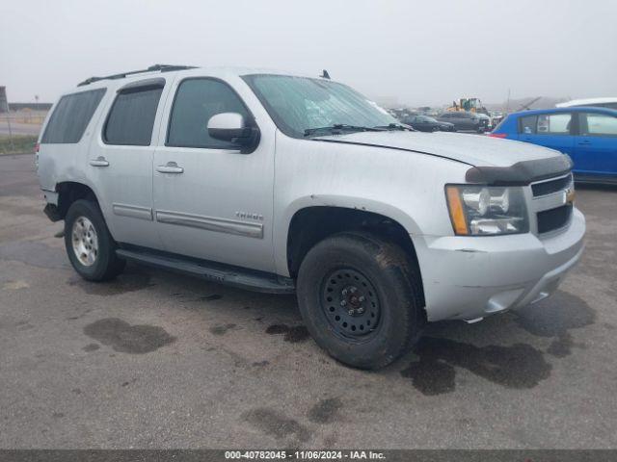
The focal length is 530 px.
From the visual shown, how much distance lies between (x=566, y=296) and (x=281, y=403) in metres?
2.73

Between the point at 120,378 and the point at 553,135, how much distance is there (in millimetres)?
8634

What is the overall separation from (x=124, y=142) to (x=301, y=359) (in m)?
2.37

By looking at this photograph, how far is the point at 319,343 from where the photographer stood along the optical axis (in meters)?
3.37

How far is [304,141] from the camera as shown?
3299mm

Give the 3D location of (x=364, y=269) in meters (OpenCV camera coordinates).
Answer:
(0.32, 0.22, 3.05)

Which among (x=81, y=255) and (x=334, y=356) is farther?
(x=81, y=255)

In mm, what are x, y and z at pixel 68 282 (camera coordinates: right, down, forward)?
(-2323, 500, 5184)

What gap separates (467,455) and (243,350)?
162 centimetres

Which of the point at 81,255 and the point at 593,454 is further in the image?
the point at 81,255

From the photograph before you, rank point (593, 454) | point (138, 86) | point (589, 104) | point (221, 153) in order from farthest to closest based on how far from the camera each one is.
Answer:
point (589, 104), point (138, 86), point (221, 153), point (593, 454)

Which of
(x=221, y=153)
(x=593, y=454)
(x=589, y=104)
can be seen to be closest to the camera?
(x=593, y=454)

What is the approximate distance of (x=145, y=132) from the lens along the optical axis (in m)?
4.28

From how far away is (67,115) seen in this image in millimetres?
5184

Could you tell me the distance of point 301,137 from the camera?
3.38m

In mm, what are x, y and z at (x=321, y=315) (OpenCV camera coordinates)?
(81, 527, 3342)

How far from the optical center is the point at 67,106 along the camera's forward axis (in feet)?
17.3

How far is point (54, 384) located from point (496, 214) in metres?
2.70

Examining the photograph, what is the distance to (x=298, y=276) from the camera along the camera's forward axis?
3406mm

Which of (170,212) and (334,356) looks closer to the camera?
(334,356)

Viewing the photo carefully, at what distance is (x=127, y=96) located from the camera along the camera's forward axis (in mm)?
4570

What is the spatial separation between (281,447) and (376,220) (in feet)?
4.48

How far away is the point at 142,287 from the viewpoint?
16.3ft
